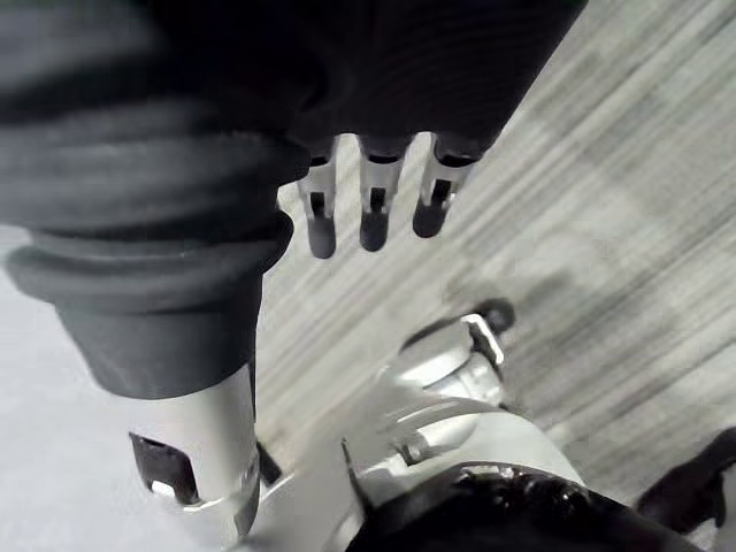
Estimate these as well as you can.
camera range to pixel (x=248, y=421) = 7.5 centimetres
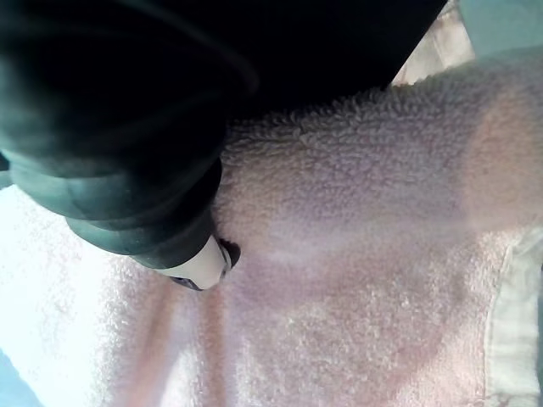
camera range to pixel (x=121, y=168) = 6.4 centimetres
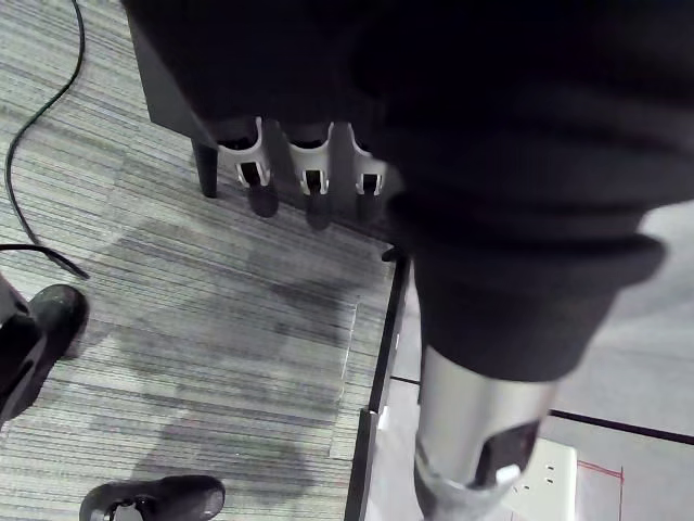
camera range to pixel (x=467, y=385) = 6.2 centimetres
